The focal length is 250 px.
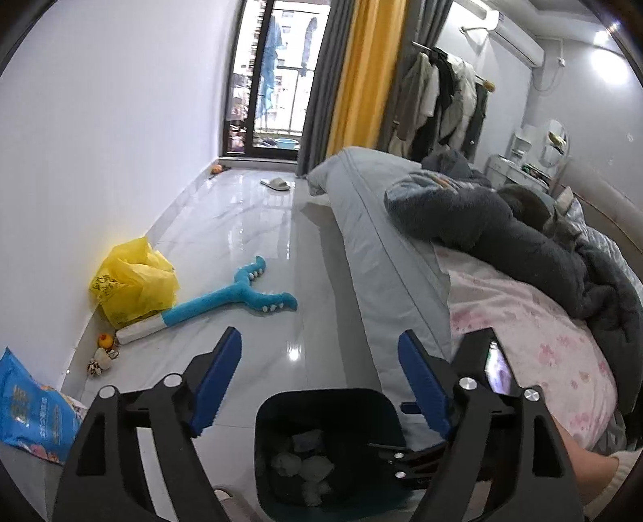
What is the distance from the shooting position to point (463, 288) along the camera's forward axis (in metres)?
0.341

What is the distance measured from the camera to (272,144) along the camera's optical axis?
2.524 meters

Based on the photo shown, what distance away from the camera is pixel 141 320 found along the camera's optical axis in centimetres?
62.3

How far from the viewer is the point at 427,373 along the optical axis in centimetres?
8.3

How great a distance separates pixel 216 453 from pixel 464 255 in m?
0.712

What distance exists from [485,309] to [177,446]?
1.297 feet

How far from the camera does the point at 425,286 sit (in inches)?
16.13

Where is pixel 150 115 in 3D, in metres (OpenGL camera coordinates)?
(-0.719, 0.624, -0.732)

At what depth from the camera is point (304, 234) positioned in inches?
49.24

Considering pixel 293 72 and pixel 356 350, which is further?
pixel 293 72

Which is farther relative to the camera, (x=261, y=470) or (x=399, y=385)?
(x=399, y=385)

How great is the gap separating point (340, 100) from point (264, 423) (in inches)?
75.60

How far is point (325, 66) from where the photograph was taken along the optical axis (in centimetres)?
140.0

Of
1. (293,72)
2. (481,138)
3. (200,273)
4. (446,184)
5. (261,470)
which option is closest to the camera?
(261,470)

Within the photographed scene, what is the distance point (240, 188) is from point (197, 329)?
1.185 meters

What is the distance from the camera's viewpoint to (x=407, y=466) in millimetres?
141

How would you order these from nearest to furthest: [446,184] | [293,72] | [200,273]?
[446,184]
[200,273]
[293,72]

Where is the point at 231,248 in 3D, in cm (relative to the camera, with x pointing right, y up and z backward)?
(-40.1, 5.7, -106.4)

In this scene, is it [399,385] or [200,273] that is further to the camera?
[200,273]

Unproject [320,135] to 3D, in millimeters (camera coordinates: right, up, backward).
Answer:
(-5, 956, -1730)

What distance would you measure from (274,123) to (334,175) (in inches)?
87.76

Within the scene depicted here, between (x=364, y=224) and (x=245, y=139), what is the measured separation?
72.17 inches

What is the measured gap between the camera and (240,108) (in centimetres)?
187.2
